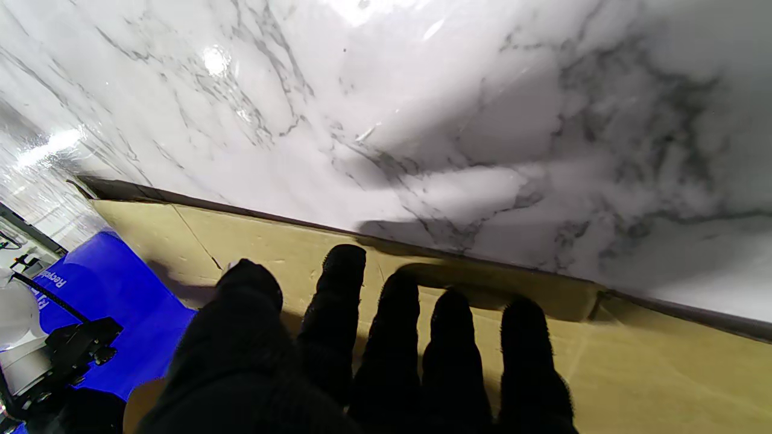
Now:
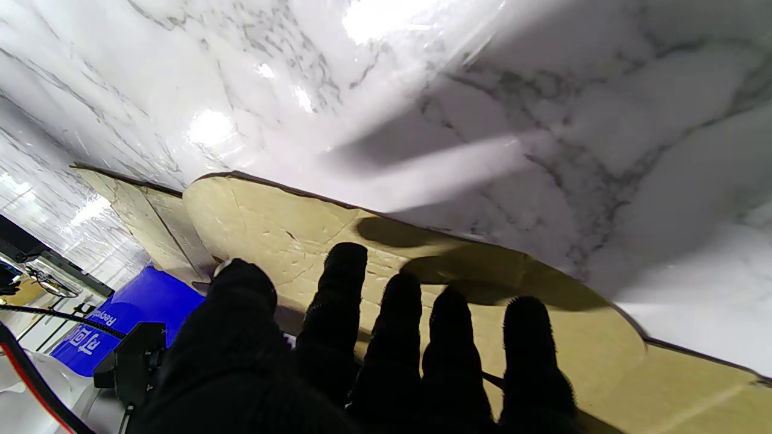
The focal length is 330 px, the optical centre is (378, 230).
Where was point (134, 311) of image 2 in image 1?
[86, 274]
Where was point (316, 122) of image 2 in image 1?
[255, 152]
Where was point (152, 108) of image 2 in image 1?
[115, 108]
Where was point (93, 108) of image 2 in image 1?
[58, 95]
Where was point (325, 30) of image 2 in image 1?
[259, 95]
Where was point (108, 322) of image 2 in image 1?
[58, 284]
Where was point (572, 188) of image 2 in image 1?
[434, 232]
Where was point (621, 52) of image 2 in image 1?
[449, 158]
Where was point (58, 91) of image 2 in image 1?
[23, 73]
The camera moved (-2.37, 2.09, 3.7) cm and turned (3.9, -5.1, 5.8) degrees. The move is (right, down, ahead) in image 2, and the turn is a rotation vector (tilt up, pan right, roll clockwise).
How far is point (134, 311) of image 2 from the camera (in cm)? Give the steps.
In image 1: (86, 274)
Lens distortion: small
Without the rotation = (86, 274) rotated by (-3.9, 5.1, -5.8) degrees = (138, 320)
Parallax in y = 320 − 311 = 9 px, too small to triangulate
Depth ≈ 39.5 cm
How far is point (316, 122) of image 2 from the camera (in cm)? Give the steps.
In image 1: (255, 152)
Lens distortion: small
Without the rotation = (255, 152) rotated by (-3.9, 5.1, -5.8) degrees = (283, 188)
Parallax in y = 188 − 122 = 66 px
Pixels from centre = 188 − 230 = -42 px
Depth = (focal length × move down − pixels from centre × move ahead) / parallax = (330 × 2.09 − (-42) × 3.7) / 66 = (689.7 − (-155.4)) / 66 = 845.1 / 66 = 12.8 cm
